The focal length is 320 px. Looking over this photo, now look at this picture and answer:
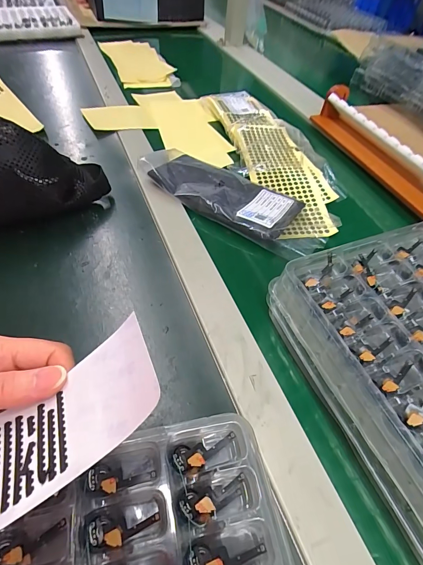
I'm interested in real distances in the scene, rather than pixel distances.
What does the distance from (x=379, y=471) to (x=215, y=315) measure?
0.17 metres

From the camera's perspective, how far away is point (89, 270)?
0.33 metres

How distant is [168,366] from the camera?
27.1 cm

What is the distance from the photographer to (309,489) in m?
0.22

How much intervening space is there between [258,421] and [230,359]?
2.14 inches

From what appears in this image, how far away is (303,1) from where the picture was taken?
4.132 ft

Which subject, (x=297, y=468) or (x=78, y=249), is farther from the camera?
(x=78, y=249)

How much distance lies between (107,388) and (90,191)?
0.953ft

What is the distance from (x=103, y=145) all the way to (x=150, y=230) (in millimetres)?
215

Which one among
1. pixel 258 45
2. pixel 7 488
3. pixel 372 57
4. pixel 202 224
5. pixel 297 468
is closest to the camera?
pixel 7 488

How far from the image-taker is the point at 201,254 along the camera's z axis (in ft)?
1.21

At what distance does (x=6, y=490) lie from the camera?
0.500 ft

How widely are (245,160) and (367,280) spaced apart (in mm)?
264

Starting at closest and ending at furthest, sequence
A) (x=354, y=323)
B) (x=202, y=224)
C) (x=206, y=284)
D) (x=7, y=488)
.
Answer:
(x=7, y=488) → (x=354, y=323) → (x=206, y=284) → (x=202, y=224)

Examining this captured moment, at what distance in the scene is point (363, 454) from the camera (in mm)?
224

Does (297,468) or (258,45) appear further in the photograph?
(258,45)

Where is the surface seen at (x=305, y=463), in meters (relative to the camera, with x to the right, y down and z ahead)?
(0.067, 0.129, 0.229)

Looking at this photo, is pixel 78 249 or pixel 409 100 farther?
pixel 409 100

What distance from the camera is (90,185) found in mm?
382

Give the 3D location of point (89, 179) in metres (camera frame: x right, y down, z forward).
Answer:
(-0.143, -0.121, 0.381)

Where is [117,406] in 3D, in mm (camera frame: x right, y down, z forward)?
(-45, 59, 154)

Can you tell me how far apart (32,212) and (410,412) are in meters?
0.38

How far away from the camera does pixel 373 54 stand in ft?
2.43
